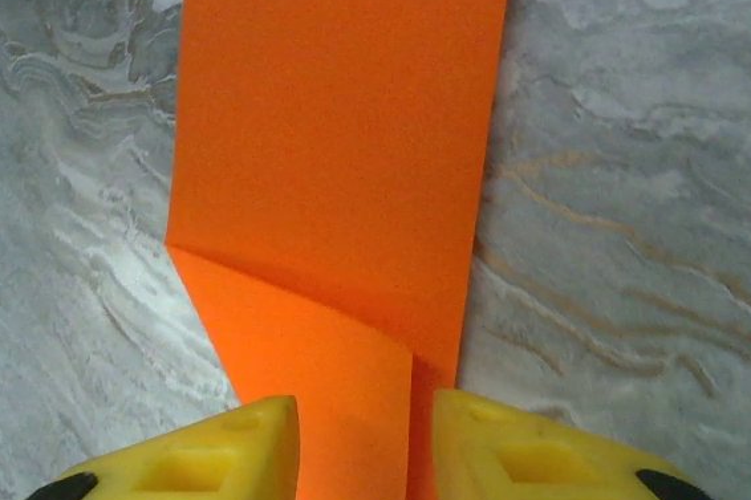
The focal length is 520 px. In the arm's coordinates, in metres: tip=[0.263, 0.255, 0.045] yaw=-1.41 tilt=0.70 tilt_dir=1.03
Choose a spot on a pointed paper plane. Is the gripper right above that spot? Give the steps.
Pointed paper plane: pixel (341, 29)
Spot straight below the gripper: (429, 377)
Gap right in the picture ≈ -0.020 m
Gap up in the picture ≈ 0.081 m
Picture right, in the arm's axes = (cos(yaw), sin(yaw)) = (cos(-1.41), sin(-1.41)) = (0.160, -0.987)
Picture up, in the arm's axes = (-sin(yaw), cos(yaw)) = (0.987, 0.160)
Move = gap right × picture right + gap up × picture up = -0.020 × (0.160, -0.987) + 0.081 × (0.987, 0.160) = (0.077, 0.033) m
Goal = tip + move = (0.263, 0.255) + (0.077, 0.033) = (0.340, 0.288) m
Length of the move = √(0.077² + 0.033²) = 0.084 m
Lined up (within 0.02 m)? 0.084 ≥ 0.02, so no
